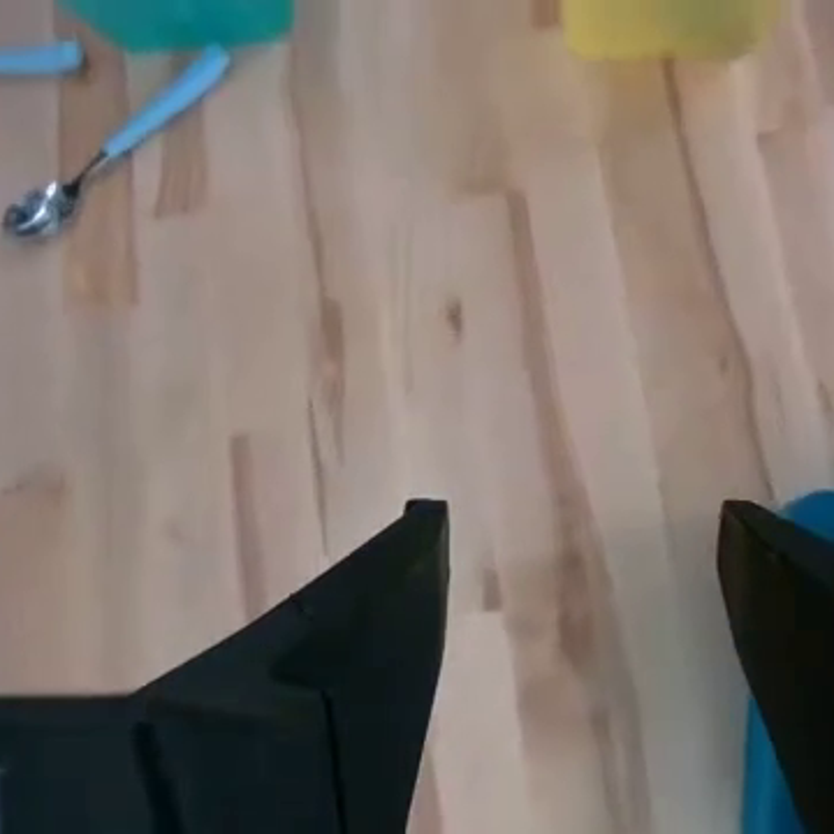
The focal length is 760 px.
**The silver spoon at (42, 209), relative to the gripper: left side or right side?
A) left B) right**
A) left

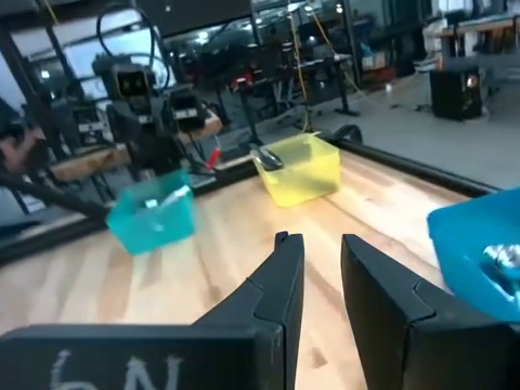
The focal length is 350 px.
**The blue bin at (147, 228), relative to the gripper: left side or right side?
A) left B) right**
A) left

